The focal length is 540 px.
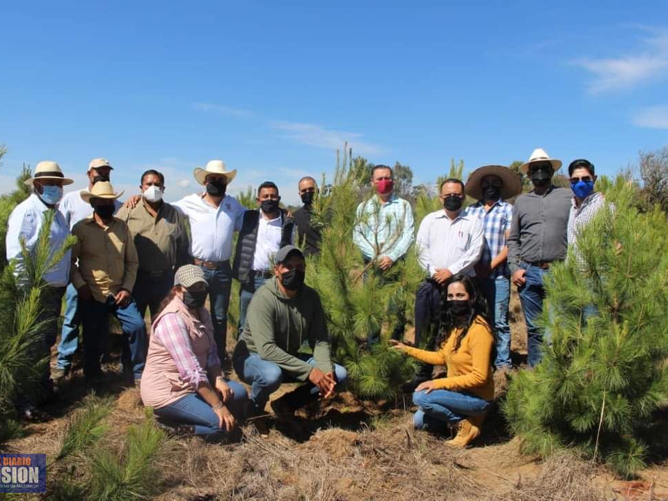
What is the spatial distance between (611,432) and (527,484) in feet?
2.44

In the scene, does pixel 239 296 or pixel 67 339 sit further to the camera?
pixel 239 296

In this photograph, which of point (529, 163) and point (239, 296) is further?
point (239, 296)

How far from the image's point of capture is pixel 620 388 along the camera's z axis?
11.0 feet

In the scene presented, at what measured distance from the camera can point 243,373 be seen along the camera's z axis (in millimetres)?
4144

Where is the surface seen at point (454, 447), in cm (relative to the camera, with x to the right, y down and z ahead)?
(85, 139, 386)

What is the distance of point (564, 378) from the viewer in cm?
340

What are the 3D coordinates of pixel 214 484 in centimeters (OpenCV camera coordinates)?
(-69, 135, 311)

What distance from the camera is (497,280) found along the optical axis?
5.32 meters

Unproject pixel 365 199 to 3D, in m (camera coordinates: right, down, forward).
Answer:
(0.25, -0.41, 4.40)

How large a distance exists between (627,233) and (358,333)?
2.02m

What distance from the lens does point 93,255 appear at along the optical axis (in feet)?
14.5

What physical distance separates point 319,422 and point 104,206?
2.50m

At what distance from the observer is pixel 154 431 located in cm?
251

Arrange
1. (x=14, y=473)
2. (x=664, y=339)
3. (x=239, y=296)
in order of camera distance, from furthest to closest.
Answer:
(x=239, y=296)
(x=664, y=339)
(x=14, y=473)

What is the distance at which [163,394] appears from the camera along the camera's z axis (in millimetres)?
3580

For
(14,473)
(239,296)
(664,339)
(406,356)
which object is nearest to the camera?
(14,473)

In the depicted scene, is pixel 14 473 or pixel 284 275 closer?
pixel 14 473

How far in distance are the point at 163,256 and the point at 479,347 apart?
2789 mm

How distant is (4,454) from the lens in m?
2.14

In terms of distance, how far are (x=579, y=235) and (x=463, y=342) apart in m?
1.06

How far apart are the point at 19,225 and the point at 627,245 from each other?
3944mm

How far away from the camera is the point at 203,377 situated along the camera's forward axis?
3.60 m
